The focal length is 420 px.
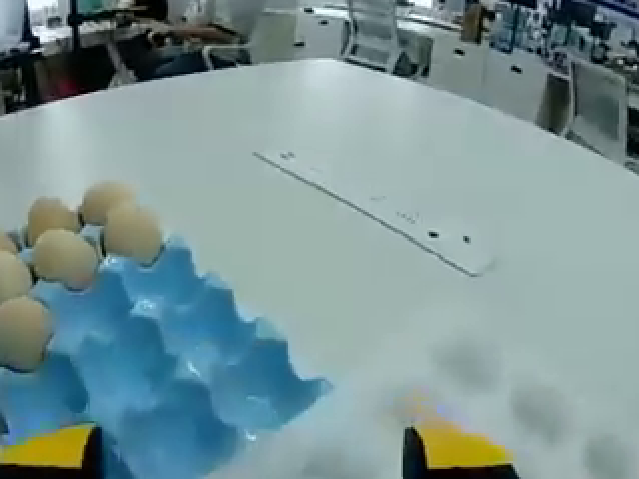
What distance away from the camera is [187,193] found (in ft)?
1.282

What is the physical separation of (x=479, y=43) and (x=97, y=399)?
301.5 centimetres

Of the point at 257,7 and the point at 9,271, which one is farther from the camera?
the point at 257,7

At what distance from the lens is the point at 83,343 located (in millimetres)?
178

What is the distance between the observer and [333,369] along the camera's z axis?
9.30 inches

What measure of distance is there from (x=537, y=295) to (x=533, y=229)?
117 millimetres

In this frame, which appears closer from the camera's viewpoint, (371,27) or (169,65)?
(169,65)

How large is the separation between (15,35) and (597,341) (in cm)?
95.2

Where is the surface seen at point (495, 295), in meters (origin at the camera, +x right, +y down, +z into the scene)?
(0.140, 0.043, 0.310)

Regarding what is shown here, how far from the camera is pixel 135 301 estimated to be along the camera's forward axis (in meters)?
0.214

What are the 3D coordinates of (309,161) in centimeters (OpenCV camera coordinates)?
(-1.1, -9.0, 48.0)

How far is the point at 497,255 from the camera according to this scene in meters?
0.359

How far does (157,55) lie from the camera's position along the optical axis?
6.791 ft

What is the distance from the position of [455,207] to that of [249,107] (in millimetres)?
382

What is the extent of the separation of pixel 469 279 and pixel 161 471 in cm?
26.4

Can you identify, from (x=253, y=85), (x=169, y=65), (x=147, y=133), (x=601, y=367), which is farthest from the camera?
(x=169, y=65)

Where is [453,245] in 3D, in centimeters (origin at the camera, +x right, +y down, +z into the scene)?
(12.0, 0.5, 36.2)

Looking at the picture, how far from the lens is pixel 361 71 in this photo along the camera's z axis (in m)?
1.003

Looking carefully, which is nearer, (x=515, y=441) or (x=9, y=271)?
(x=515, y=441)

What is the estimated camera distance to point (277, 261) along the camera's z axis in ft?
1.041

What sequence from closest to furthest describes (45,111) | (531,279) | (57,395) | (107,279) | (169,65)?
(57,395) → (107,279) → (531,279) → (45,111) → (169,65)

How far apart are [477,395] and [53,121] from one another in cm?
67.2

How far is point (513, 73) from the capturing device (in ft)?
7.061
